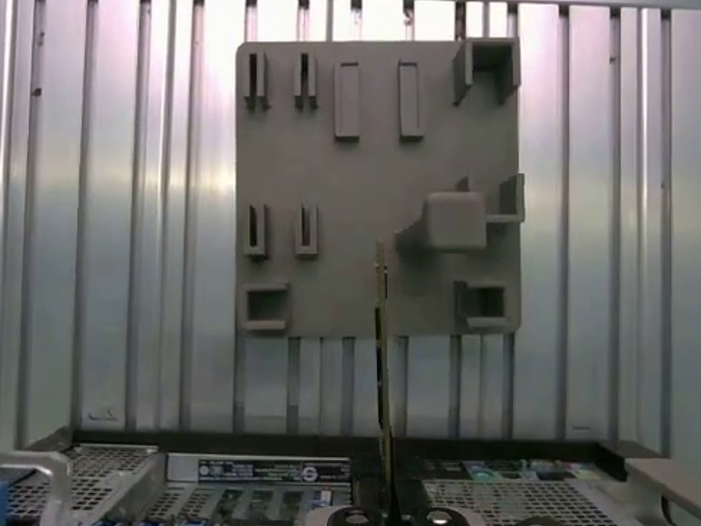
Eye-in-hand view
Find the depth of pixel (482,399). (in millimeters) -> 418 mm
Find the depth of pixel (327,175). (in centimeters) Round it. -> 41 cm
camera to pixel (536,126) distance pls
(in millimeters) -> 426 mm
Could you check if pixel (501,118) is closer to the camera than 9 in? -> no
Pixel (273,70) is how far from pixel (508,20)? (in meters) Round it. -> 0.19 m
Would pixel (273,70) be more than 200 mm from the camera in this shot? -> yes
